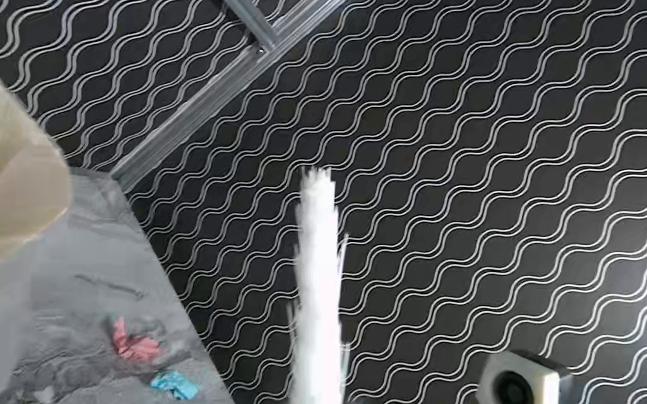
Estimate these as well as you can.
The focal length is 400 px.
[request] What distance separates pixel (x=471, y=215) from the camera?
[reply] That's 66.1cm.
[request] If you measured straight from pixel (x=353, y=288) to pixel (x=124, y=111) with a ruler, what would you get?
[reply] Close to 49.1cm.
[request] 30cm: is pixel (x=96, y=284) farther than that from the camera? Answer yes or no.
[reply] yes
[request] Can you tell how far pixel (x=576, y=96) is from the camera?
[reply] 62.8cm, roughly.
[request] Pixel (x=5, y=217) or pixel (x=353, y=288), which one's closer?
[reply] Pixel (x=5, y=217), I think.
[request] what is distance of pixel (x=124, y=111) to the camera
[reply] Maybe 70.0cm.
